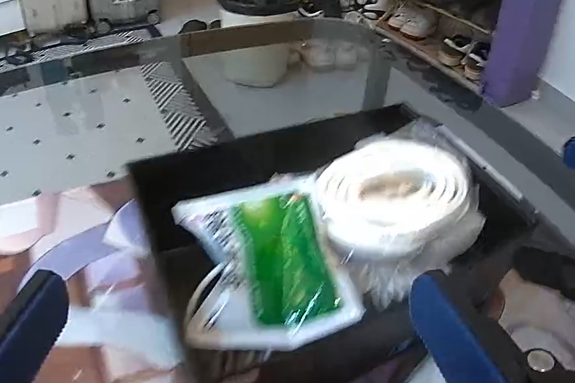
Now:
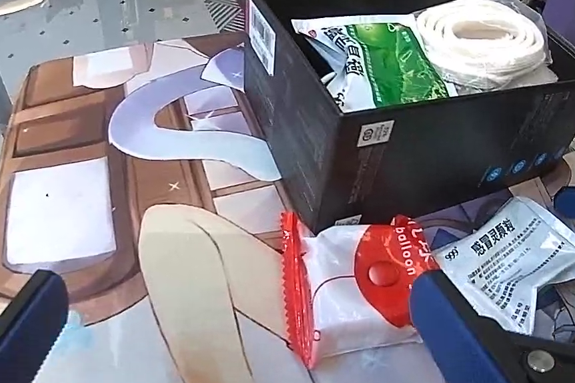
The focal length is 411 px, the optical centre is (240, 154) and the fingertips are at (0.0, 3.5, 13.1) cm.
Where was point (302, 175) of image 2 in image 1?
[189, 375]
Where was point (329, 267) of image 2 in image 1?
out of view
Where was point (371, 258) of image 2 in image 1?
out of view
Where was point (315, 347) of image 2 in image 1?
out of view
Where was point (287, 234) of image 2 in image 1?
out of view
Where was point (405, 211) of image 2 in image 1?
out of view
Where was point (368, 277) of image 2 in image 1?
out of view
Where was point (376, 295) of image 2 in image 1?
out of view
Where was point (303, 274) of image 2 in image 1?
out of view
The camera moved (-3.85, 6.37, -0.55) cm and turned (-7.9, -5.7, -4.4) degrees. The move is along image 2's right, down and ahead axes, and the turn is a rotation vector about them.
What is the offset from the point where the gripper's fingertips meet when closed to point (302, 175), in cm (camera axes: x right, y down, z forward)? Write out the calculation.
Same point in image 1: (189, 375)
Lens distortion: too large to triangulate
Depth ≈ 16.9 cm
Right of the camera = (x − centre x) × depth / focal length = (302 − 240) × 16.9 / 411 = 2.5 cm
Down from the camera = (y − centre y) × depth / focal length = (175 − 154) × 16.9 / 411 = 0.9 cm
From the fingertips = (right, down, depth) − fingertips = (2.5, 0.9, 16.9) − (0.0, 3.5, 13.1) = (2.5, -2.6, 3.8) cm
Is that point where the fingertips would close? no
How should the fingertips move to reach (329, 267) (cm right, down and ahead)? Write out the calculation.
Same point in image 1: out of view, so can't triangulate
Depth ≈ 14.2 cm
Right of the camera ≈ 3.2 cm
Down from the camera ≈ 4.1 cm
From the fingertips = (right, down, depth) − fingertips = (3.2, 4.1, 14.2) − (0.0, 3.5, 13.1) = (3.2, 0.6, 1.1) cm
Is that point where the fingertips would close? maybe
